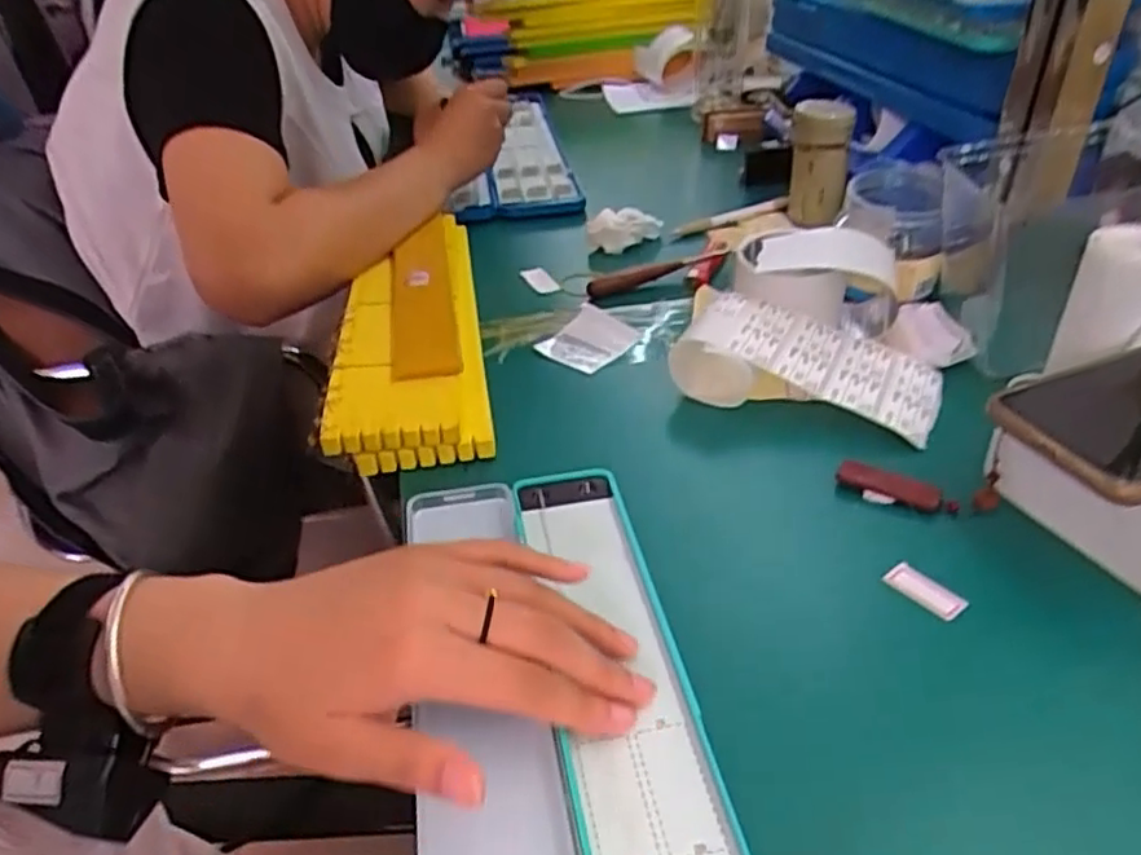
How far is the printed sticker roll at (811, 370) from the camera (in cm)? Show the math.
Edge pixels: (679, 338), (937, 418)
Physical size ≈ 17.2 cm
Apparent size = sqrt((937 - 679)^2 + (418 - 338)^2) = 270 px
Focal length ≈ 810 px
Distance = focal length * physical size / apparent size = 810 * 17.2 / 270 = 51.6 cm
